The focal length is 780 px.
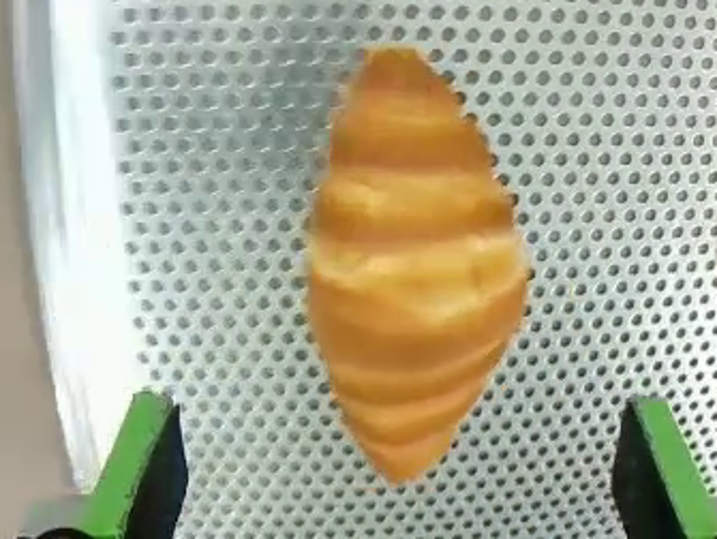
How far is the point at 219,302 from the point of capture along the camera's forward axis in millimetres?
267

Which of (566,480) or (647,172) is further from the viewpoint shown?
(566,480)

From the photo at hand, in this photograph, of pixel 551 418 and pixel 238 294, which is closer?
pixel 238 294

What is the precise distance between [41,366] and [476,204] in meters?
0.170

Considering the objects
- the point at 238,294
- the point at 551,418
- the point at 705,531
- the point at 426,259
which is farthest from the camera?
the point at 551,418

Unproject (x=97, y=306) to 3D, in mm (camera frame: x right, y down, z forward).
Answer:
(-92, 14, 262)

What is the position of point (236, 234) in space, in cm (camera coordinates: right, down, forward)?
(-4.1, -1.1, 25.6)

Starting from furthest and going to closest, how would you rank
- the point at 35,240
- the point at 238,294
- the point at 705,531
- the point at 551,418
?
the point at 551,418
the point at 238,294
the point at 35,240
the point at 705,531

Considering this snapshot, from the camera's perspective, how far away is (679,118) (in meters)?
0.252

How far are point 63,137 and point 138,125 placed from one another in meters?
0.026

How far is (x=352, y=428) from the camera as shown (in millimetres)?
260

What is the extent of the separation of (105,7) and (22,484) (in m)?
0.192

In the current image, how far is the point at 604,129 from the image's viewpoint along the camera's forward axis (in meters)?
0.252

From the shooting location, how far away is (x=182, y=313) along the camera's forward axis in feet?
0.870

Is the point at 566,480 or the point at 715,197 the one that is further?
the point at 566,480

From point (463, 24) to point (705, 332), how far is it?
0.155 meters

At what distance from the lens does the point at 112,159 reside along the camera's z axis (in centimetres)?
24.3

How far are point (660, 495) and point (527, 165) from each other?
16.1 cm

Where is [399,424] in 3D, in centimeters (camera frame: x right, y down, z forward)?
(1.3, 5.0, 24.5)

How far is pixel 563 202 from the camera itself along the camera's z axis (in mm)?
260

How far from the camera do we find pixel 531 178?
256 millimetres

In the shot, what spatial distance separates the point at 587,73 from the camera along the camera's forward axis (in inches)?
9.61
